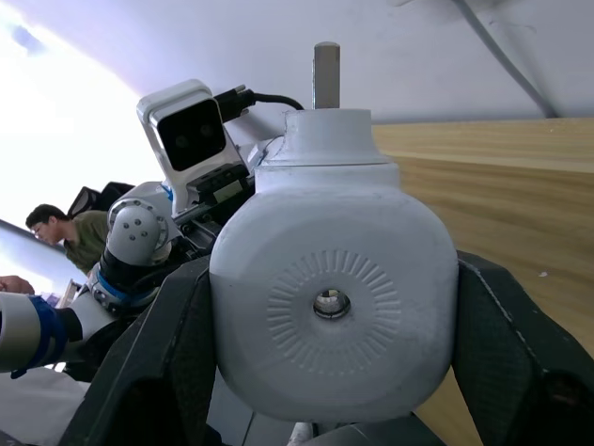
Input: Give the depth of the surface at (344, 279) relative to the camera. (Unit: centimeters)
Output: 8.2 cm.
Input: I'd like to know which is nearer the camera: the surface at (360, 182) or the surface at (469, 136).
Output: The surface at (360, 182).
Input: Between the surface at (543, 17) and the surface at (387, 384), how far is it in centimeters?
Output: 30.6 cm.
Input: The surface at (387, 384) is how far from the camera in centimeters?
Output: 8.4 cm.
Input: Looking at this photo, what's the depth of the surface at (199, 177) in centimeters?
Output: 24.6 cm.
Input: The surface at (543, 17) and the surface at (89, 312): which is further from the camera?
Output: The surface at (89, 312).
